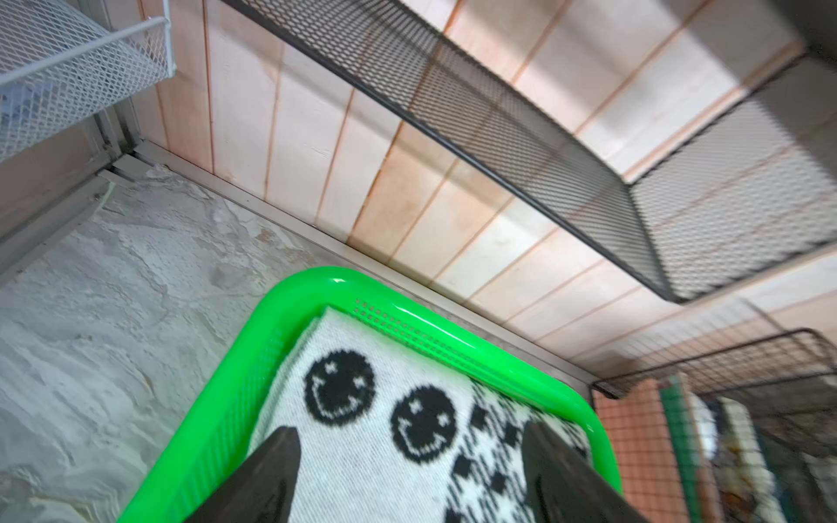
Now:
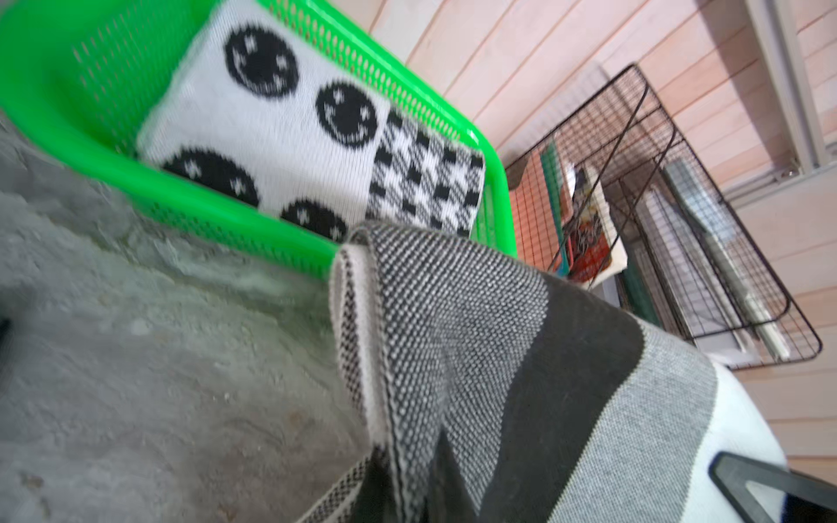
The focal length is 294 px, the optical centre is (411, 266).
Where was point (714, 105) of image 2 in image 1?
out of view
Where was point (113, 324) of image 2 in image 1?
out of view
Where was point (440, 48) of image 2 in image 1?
[531, 271]
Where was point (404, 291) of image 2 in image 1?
out of view
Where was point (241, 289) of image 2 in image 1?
out of view
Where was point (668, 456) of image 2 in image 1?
out of view
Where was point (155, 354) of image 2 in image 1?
out of view
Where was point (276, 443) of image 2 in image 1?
out of view
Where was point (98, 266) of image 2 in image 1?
out of view
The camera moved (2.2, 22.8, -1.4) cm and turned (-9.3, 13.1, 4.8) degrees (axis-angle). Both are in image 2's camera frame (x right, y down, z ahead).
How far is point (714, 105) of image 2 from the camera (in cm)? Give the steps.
Match in image 1: out of view, so can't triangulate
Depth by eye ≈ 48.5 cm
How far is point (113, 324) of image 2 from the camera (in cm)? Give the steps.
Match in image 1: out of view, so can't triangulate
Depth by eye ≈ 18.7 cm
